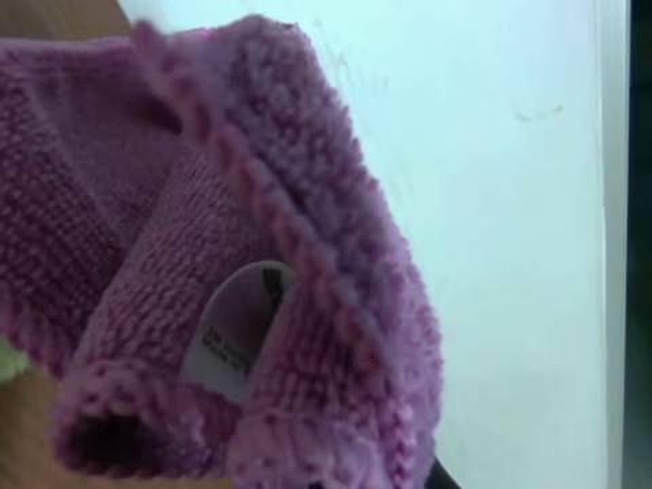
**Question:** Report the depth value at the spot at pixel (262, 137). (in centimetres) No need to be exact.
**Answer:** 7cm

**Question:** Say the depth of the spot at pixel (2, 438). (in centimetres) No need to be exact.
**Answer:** 27cm

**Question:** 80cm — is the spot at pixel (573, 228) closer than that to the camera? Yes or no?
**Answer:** yes

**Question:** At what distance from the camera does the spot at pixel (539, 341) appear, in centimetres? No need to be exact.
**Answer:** 51cm

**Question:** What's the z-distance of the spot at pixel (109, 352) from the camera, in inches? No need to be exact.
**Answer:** 3in

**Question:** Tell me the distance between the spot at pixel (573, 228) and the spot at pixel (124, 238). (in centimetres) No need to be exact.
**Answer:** 42cm

